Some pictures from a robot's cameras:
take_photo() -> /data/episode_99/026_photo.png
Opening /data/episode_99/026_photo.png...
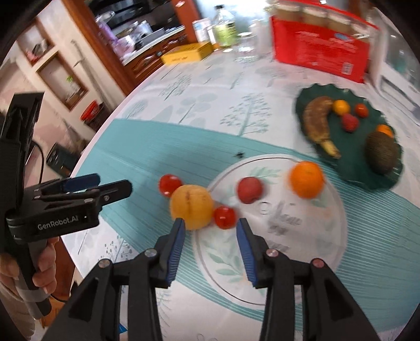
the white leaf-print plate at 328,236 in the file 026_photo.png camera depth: 5.8 inches.
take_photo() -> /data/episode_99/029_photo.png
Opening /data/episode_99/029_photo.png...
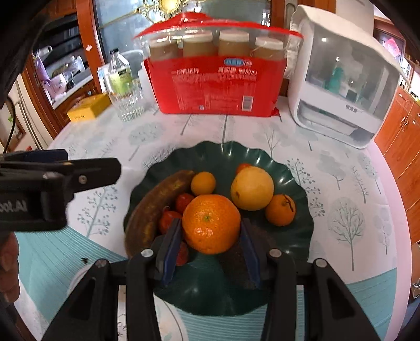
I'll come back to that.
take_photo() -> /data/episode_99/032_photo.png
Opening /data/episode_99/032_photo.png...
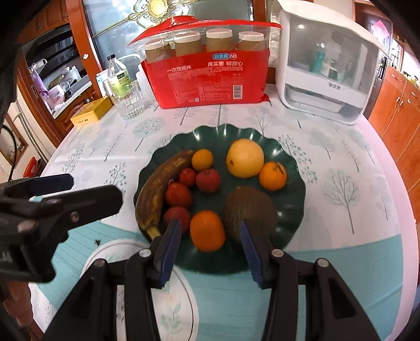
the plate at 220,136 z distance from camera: 10.8 inches.
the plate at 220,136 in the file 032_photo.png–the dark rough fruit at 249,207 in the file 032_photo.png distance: 6.4 inches.
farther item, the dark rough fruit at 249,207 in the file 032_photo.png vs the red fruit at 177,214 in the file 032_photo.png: The red fruit.
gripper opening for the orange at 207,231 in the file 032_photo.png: 1.5 inches.
